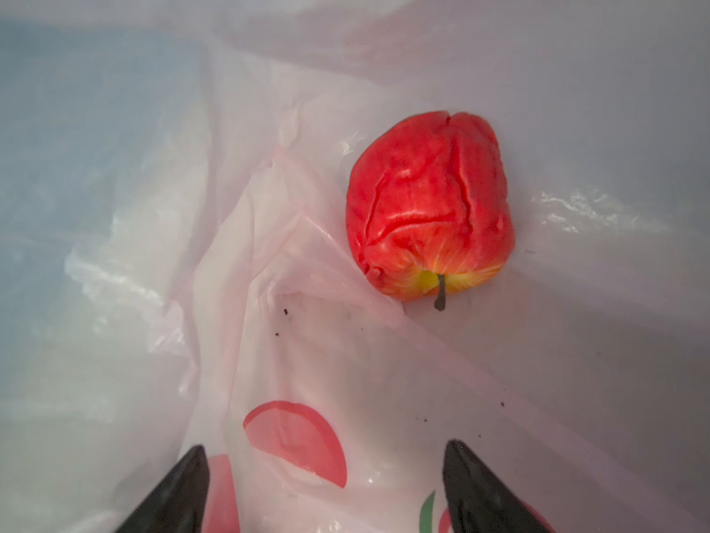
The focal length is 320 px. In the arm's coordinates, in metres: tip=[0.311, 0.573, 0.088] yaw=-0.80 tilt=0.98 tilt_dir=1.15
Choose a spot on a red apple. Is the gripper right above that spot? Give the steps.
Red apple: at (429, 209)
Spot straight below the gripper: (388, 446)
Offset right in the picture ≈ 0.040 m
Offset up in the picture ≈ 0.074 m
Picture right, in the arm's axes = (cos(yaw), sin(yaw)) = (cos(-0.80), sin(-0.80)) = (0.697, -0.717)
Picture up, in the arm's axes = (-sin(yaw), cos(yaw)) = (0.717, 0.697)
Move = offset right * picture right + offset up * picture up = 0.040 * (0.697, -0.717) + 0.074 * (0.717, 0.697) = (0.081, 0.023) m
New position = tip + move = (0.311, 0.573) + (0.081, 0.023) = (0.392, 0.596) m
Distance to move = sqrt(0.081^2 + 0.023^2) = 0.084 m
Lined up (within 0.02 m)? 0.084 >= 0.02, so no
